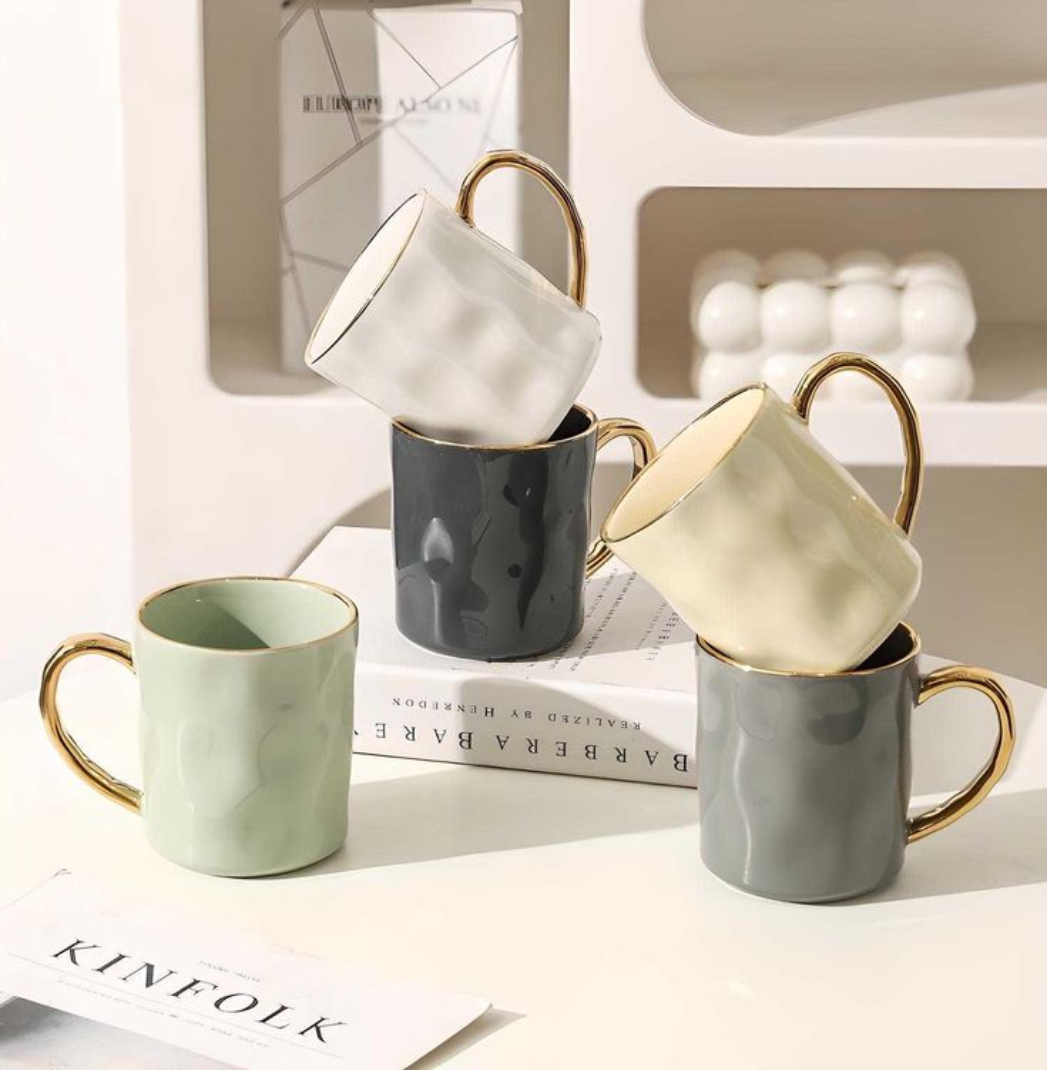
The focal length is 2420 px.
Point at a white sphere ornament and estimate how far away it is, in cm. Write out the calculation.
Position in the image: (865, 335)
Opposite edges: (856, 401), (872, 282)
Size in pixels = sqrt((872 - 856)^2 + (401 - 282)^2) = 120 px
True size: about 6.3 cm
Distance from the camera = focal length * true size / size in pixels = 2420 * 6.3 / 120 = 127.0 cm
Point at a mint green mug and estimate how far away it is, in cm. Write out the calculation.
Position in the image: (234, 723)
Opposite edges: (220, 580), (245, 874)
Size in pixels = sqrt((245 - 220)^2 + (874 - 580)^2) = 295 px
True size: about 11.0 cm
Distance from the camera = focal length * true size / size in pixels = 2420 * 11.0 / 295 = 90.2 cm
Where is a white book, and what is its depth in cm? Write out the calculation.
Position in the image: (523, 701)
Opposite edges: (295, 573), (694, 718)
Size in pixels = sqrt((694 - 295)^2 + (718 - 573)^2) = 425 px
True size: about 17.7 cm
Distance from the camera = focal length * true size / size in pixels = 2420 * 17.7 / 425 = 100.8 cm
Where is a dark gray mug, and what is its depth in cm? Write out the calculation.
Position in the image: (822, 770)
Opposite edges: (702, 824), (1004, 693)
Size in pixels = sqrt((1004 - 702)^2 + (824 - 693)^2) = 329 px
True size: about 12.0 cm
Distance from the camera = focal length * true size / size in pixels = 2420 * 12.0 / 329 = 88.3 cm
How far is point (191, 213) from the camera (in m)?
1.27
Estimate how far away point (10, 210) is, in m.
1.45
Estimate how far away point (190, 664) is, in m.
0.88
